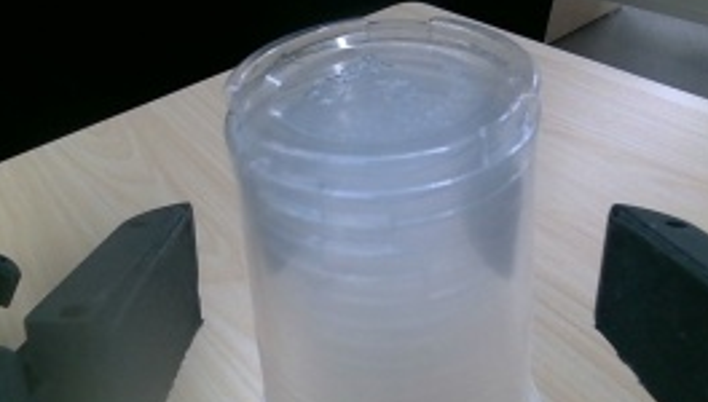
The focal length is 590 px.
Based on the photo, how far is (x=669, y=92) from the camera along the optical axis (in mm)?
440

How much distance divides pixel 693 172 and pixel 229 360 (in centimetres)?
29.8

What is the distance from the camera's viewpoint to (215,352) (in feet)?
0.939

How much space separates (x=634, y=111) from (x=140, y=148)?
369mm

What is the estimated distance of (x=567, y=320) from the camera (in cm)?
28.3

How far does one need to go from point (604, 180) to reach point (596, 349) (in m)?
0.133

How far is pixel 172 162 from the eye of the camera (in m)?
0.428

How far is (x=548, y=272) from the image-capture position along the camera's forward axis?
0.309 m

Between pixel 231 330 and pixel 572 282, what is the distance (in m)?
0.177

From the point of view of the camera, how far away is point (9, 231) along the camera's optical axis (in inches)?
14.99

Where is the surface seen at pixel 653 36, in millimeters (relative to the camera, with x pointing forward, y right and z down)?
(2028, 1038, -573)

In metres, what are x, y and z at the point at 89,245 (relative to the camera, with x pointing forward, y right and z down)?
(0.362, -0.165, 0.028)

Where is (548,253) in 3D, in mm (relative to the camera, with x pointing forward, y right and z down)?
(320, 106, 29)

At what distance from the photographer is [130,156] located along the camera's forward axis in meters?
0.439

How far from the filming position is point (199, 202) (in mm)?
385

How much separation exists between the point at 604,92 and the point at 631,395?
27.0 cm

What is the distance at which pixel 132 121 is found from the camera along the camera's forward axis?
1.583 feet

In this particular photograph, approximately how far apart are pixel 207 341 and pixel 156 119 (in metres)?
0.253

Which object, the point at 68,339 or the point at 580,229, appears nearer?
the point at 68,339
